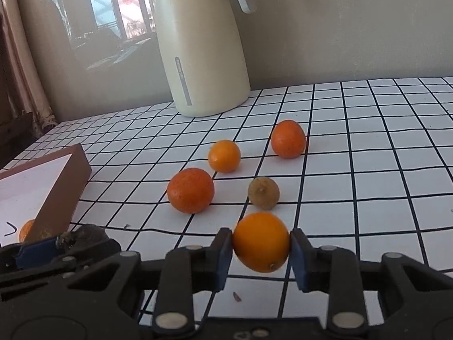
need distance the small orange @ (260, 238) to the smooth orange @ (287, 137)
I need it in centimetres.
17.7 cm

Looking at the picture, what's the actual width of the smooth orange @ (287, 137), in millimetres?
35 mm

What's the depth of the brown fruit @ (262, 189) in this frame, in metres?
0.238 m

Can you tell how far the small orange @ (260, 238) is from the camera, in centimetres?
12.8 cm

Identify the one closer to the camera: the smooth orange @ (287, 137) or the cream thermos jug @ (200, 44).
the smooth orange

